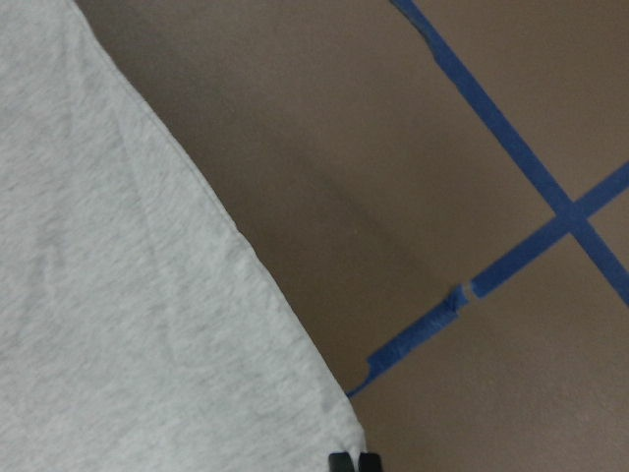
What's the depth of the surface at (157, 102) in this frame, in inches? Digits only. 9.0
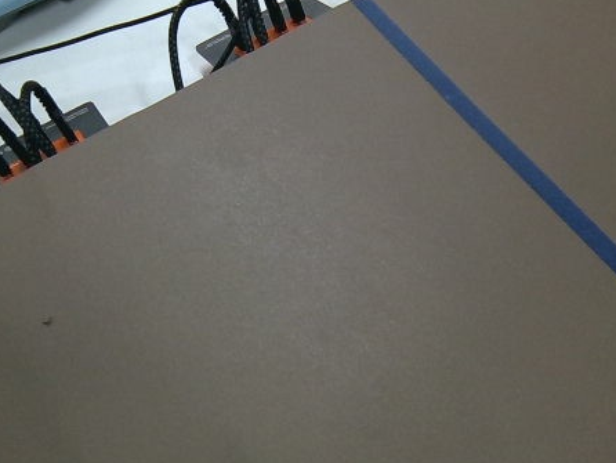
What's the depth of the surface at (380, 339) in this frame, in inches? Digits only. 10.2
